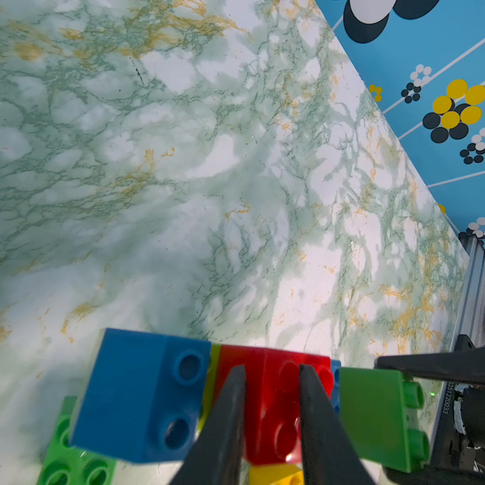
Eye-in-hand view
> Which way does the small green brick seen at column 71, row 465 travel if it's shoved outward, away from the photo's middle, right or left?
left
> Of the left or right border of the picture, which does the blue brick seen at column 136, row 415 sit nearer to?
left
